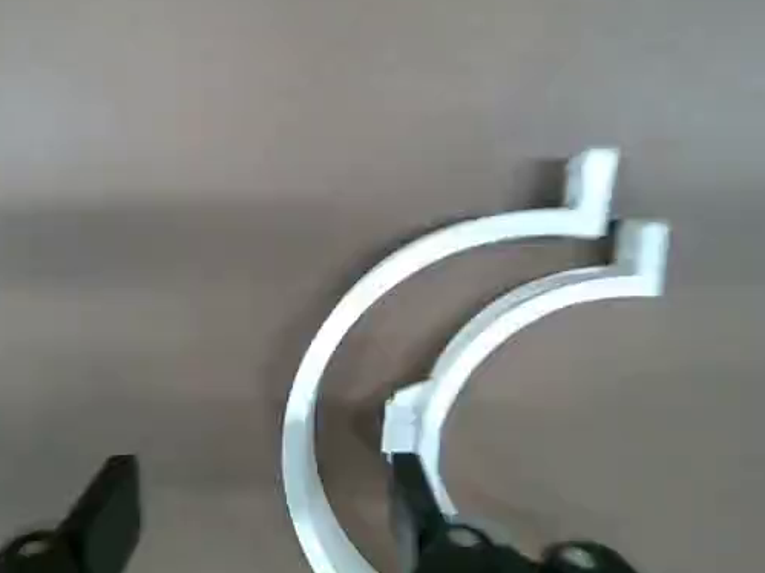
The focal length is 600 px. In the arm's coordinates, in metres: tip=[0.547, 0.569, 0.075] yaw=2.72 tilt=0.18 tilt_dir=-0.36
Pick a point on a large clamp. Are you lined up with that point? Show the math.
Large clamp: pixel (302, 412)
Spot straight below the gripper: (295, 414)
Offset right in the picture ≈ 0.002 m
Offset up in the picture ≈ 0.000 m
Picture right, in the arm's axes = (cos(yaw), sin(yaw)) = (cos(2.72), sin(2.72)) = (-0.912, 0.409)
Picture up, in the arm's axes = (-sin(yaw), cos(yaw)) = (-0.409, -0.912)
Move = offset right × picture right + offset up × picture up = 0.002 × (-0.912, 0.409) + 0.000 × (-0.409, -0.912) = (-0.002, 0.001) m
Target = tip + move = (0.547, 0.569) + (-0.002, 0.001) = (0.545, 0.570) m
Distance to move = √((-0.002)² + 0.001²) = 0.002 m
Lined up (within 0.02 m)? 0.002 < 0.02, so yes
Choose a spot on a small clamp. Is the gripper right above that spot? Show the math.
Small clamp: pixel (512, 314)
Spot straight below the gripper: (295, 414)
Offset right in the picture ≈ 0.066 m
Offset up in the picture ≈ 0.035 m
Picture right, in the arm's axes = (cos(yaw), sin(yaw)) = (cos(2.72), sin(2.72)) = (-0.912, 0.409)
Picture up, in the arm's axes = (-sin(yaw), cos(yaw)) = (-0.409, -0.912)
Move = offset right × picture right + offset up × picture up = 0.066 × (-0.912, 0.409) + 0.035 × (-0.409, -0.912) = (-0.075, -0.005) m
Target = tip + move = (0.547, 0.569) + (-0.075, -0.005) = (0.472, 0.564) m
Distance to move = √((-0.075)² + (-0.005)²) = 0.075 m
Lined up (within 0.02 m)? 0.075 ≥ 0.02, so no
